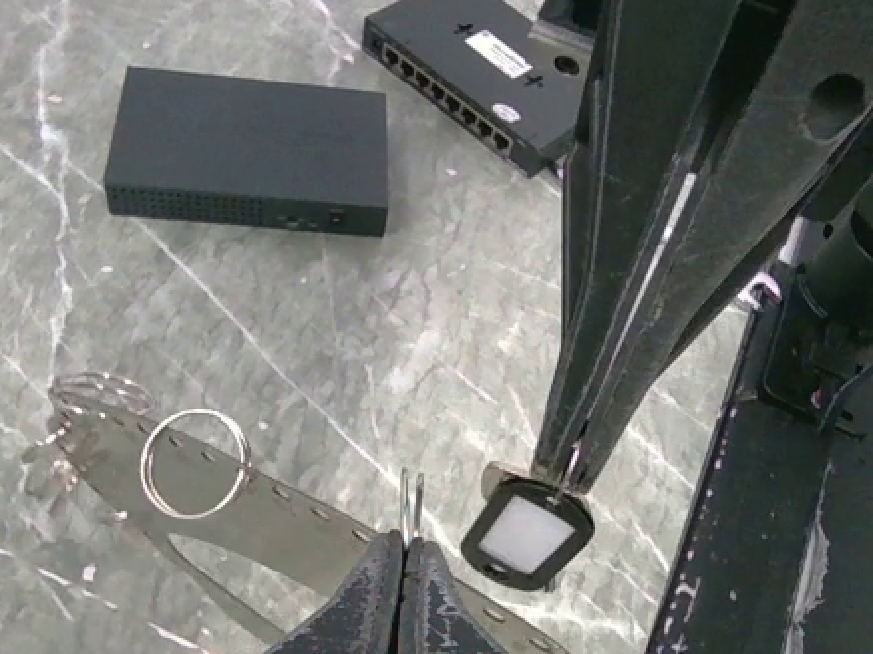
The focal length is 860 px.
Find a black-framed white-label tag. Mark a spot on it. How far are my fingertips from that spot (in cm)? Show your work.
Where the fingertips would meet: pixel (410, 554), depth ≈ 14.9 cm
Black-framed white-label tag: pixel (498, 50), depth ≈ 59.0 cm
Forward = object depth - fingertip depth = 59.0 - 14.9 = 44.1 cm
Right of the fingertips ≈ 4.2 cm
Down from the fingertips ≈ -29.5 cm
Distance = √(forward² + right² + down²) = √(44.1² + 4.2² + (-29.5)²) = 53.2 cm
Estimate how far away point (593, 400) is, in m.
0.158
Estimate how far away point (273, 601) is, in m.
0.403
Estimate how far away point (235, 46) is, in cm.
57.8
